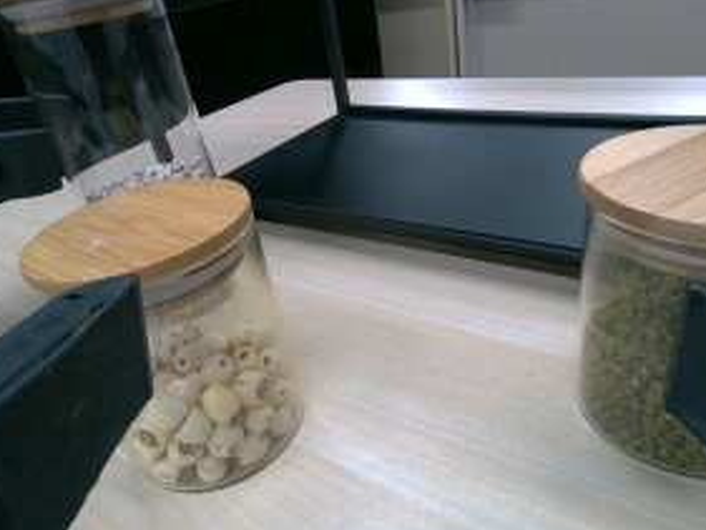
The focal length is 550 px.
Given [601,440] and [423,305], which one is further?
[423,305]

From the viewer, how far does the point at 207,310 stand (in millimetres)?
164

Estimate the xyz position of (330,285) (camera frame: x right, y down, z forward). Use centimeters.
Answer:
(-1.2, 1.0, 28.7)

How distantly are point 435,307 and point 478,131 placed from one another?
9.19 inches

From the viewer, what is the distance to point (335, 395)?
0.711 ft

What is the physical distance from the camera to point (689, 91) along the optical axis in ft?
1.598

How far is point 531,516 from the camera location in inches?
6.27

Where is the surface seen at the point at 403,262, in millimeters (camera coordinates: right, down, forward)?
(27, -1, 296)

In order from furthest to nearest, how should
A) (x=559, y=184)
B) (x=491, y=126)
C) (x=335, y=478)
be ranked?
1. (x=491, y=126)
2. (x=559, y=184)
3. (x=335, y=478)

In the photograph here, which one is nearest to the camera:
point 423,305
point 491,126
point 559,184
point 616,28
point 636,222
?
point 636,222

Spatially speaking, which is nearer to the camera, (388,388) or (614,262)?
(614,262)

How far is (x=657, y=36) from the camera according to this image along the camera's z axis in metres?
1.529

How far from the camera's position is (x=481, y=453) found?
183mm

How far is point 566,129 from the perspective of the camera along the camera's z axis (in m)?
0.419

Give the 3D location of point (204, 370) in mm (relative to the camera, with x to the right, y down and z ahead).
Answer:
(-46, 33, 171)

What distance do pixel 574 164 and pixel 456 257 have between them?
0.133m

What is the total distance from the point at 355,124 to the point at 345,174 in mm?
127

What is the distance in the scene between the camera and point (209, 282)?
0.162 m

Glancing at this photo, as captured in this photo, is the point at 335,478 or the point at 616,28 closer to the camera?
the point at 335,478

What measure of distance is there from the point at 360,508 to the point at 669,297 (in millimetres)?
110

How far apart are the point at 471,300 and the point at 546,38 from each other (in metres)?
1.681

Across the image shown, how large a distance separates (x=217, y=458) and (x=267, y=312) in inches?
2.00

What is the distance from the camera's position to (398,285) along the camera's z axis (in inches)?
10.93
